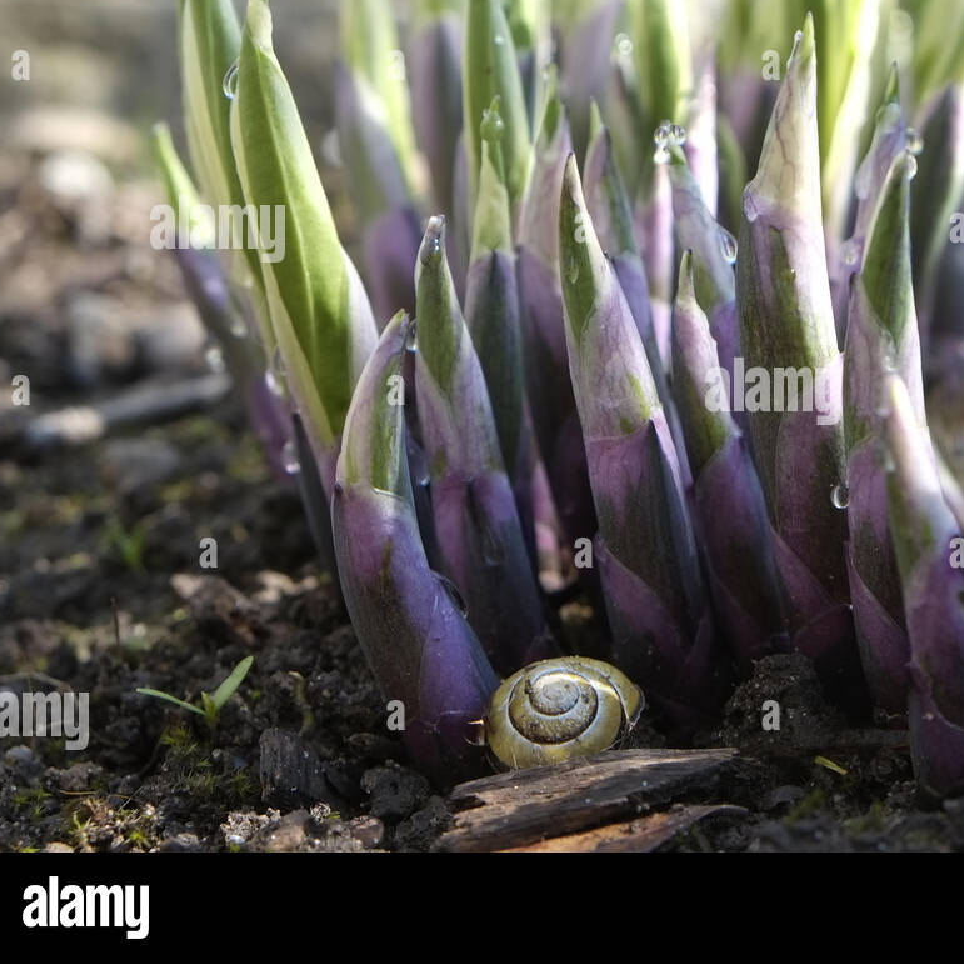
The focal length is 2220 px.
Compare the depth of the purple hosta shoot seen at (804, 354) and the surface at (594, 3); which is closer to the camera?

The purple hosta shoot seen at (804, 354).

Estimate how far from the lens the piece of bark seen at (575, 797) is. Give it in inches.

The piece of bark seen at (575, 797) sits about 11.5 in away.

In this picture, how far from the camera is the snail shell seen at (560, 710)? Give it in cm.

It's roughly 30.1 cm from the lens.

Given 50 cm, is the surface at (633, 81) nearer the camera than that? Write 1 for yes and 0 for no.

1

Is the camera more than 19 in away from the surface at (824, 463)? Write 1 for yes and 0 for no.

0

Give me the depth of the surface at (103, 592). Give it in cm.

That's 38.5 cm.

